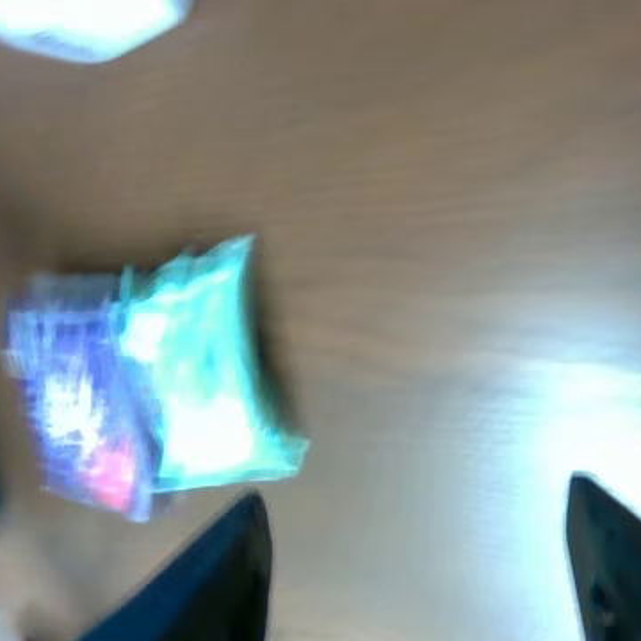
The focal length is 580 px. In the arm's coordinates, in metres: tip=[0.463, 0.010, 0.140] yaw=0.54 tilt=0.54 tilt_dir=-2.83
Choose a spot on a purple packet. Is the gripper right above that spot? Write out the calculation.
Purple packet: pixel (82, 406)
Going straight down, the gripper lands at: (604, 306)
Offset right in the image ≈ -0.269 m
Offset up in the image ≈ -0.087 m
Image right, in the arm's axes = (cos(yaw), sin(yaw)) = (cos(0.54), sin(0.54)) = (0.858, 0.514)
Image up, in the arm's axes = (-sin(yaw), cos(yaw)) = (-0.514, 0.858)
Move = offset right × image right + offset up × image up = -0.269 × (0.858, 0.514) + (-0.087) × (-0.514, 0.858) = (-0.186, -0.213) m
Goal = tip + move = (0.463, 0.010) + (-0.186, -0.213) = (0.277, -0.203) m
Distance to move = √((-0.186)² + (-0.213)²) = 0.283 m
Lined up (within 0.02 m)? 0.283 ≥ 0.02, so no
